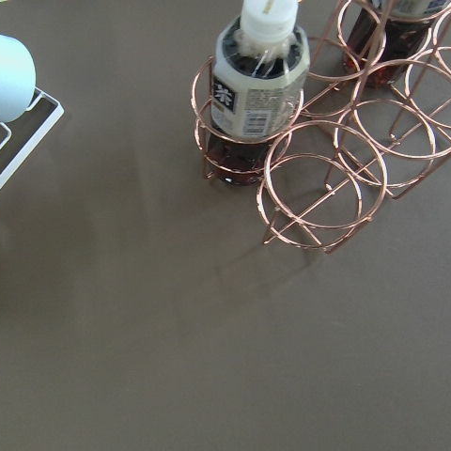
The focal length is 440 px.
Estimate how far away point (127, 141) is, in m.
0.47
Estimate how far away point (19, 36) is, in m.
0.51
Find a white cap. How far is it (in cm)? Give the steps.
Pixel: (268, 21)
Endpoints: (241, 21), (295, 21)
Size in the image = 295 - 241 = 54 px
True size ~ 3.1 cm
Depth = focal length * true size / size in the image = 440 * 3.1 / 54 = 25.3 cm
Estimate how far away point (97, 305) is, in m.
0.42
